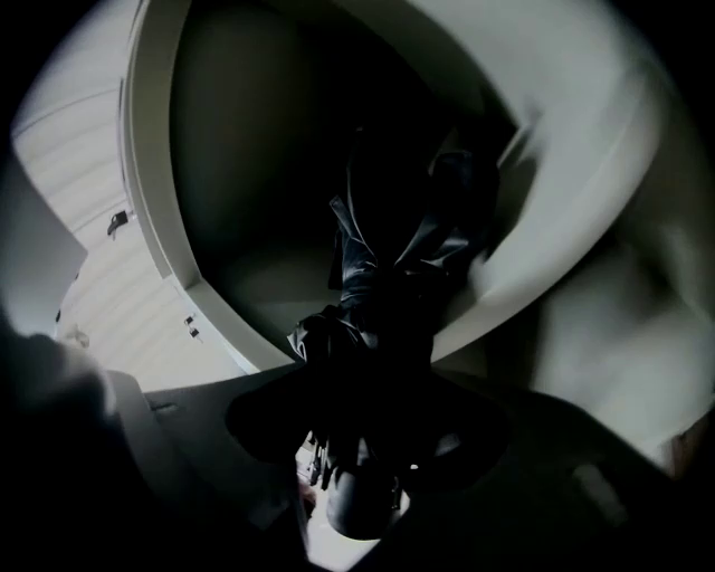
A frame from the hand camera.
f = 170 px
From the camera, how far is point <261, 270> in inches? Tell me briefly.
I'd estimate 8.4 inches.
How far is point <466, 326> from point <240, 280> in inches? Tell me briefly.
Roughly 9.5 inches in a straight line.
Distance from camera: which is greater, point <240, 280> or point <261, 141>? Tell me briefly.
It would be point <240, 280>.
Compute the depth of point <240, 276> in camera coordinates. Report lengths in inches. Tell me briefly.
7.8 inches, roughly.
How far would I have to move to get from point <261, 270> to point <346, 272> in a straight line in inches? Tell me briefly.
approx 6.8 inches
